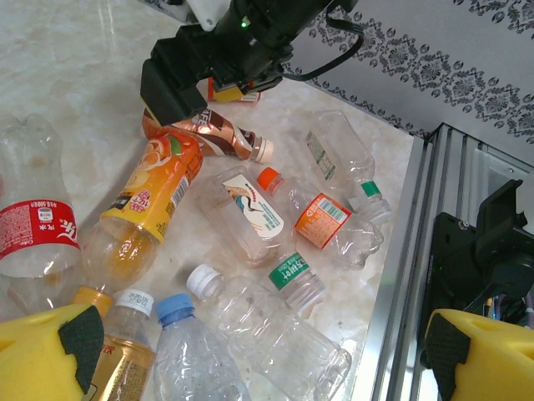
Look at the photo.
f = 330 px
Q1. sideways + vertical offset from gripper axis to the blue-capped bottle at 196,360
(Unit: millimeters) Use a full sentence.
A1. Lining the jaws up with the blue-capped bottle at 196,360 requires a translation of 56 mm to the left and 165 mm down.

Q2. How far are the tips of the gripper jaws from the red-labelled bottle at 33,235 in millimeters? Use a full sentence.
A2. From the end effector fingertips to the red-labelled bottle at 33,235 it is 259 mm.

Q3. Ignoring left-right and up-down, how far ahead of the fingers along the approach axis is the blue-capped bottle at 196,360 in millimeters? Use a full sentence.
A3. The remaining forward travel before the fingers are even with the blue-capped bottle at 196,360 is 117 mm.

